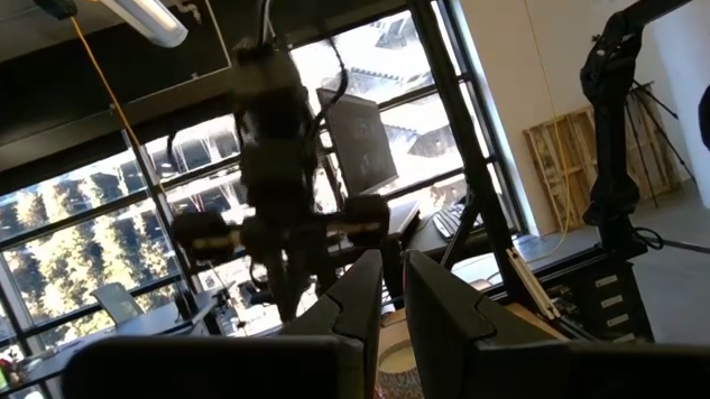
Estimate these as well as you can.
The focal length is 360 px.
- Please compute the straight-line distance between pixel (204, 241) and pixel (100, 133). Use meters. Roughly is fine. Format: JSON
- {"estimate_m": 3.5}
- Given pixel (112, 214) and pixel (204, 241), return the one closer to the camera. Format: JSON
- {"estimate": "pixel (204, 241)"}
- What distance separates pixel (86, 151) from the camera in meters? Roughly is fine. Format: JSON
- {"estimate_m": 3.2}
